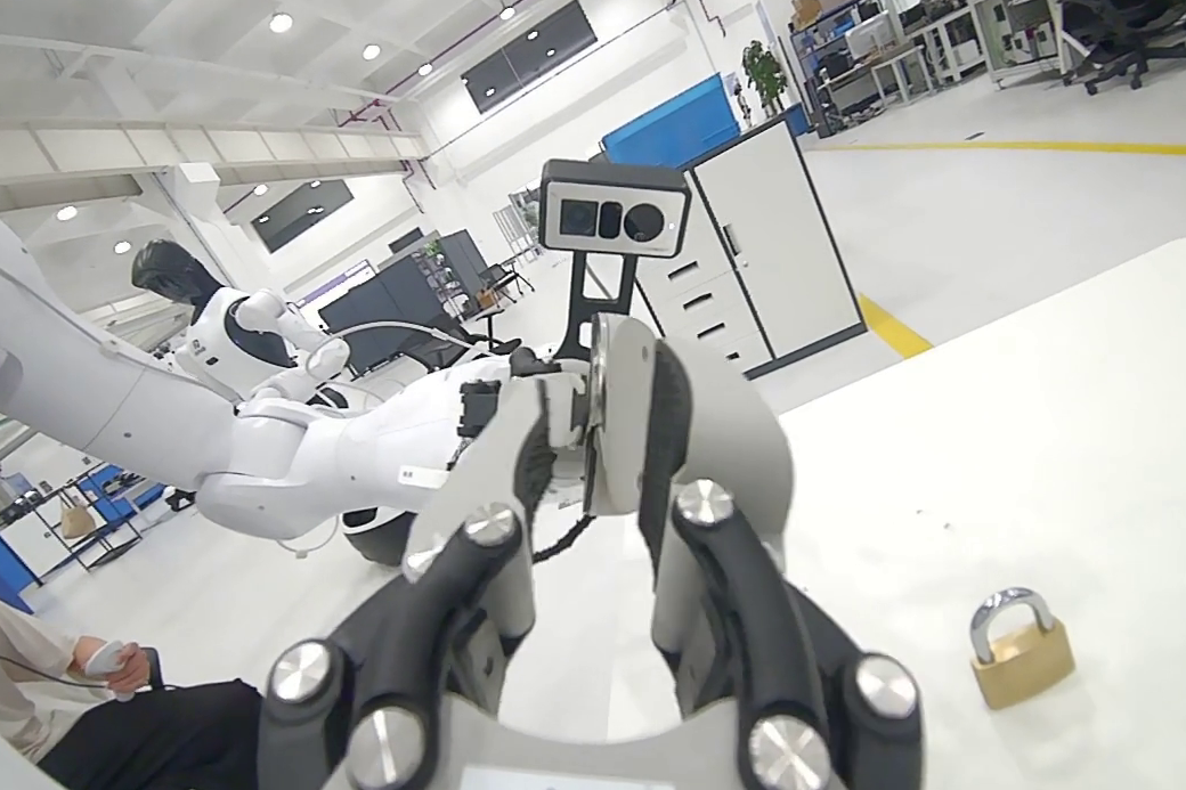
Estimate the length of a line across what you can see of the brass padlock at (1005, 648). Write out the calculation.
True size ≈ 4.4 cm
Edges: (971, 666), (1060, 621)
Size in the image = √((1060 - 971)² + (666 - 621)²) = 100 px
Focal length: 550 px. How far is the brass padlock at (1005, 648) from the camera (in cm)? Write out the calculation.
Distance = focal length × true size / size in the image = 550 × 4.4 / 100 = 24.2 cm
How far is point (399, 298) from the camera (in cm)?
429.7
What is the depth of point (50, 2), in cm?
291.5
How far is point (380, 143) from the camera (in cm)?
601.1
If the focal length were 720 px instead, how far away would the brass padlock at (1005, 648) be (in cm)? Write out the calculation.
Distance = focal length × true size / size in the image = 720 × 4.4 / 100 = 31.7 cm
